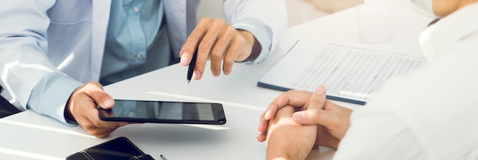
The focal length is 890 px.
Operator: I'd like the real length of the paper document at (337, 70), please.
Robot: 0.29 m
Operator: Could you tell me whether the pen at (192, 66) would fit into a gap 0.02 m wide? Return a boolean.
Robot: True
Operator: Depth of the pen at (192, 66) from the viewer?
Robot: 1.43 m
